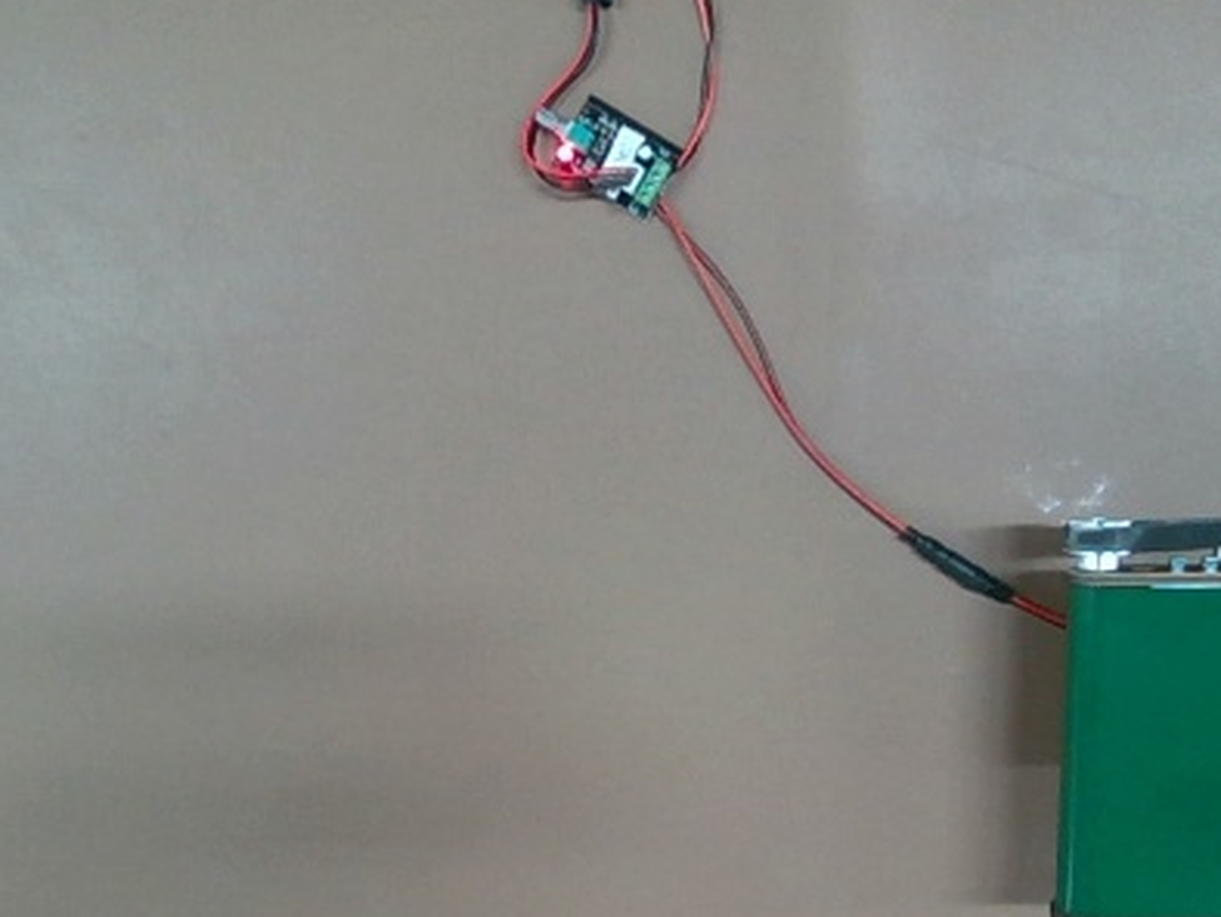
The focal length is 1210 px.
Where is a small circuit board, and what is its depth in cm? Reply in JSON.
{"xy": [621, 153], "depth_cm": 53.4}
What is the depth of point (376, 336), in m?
0.561
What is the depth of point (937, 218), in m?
0.542
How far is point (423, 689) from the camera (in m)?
0.591
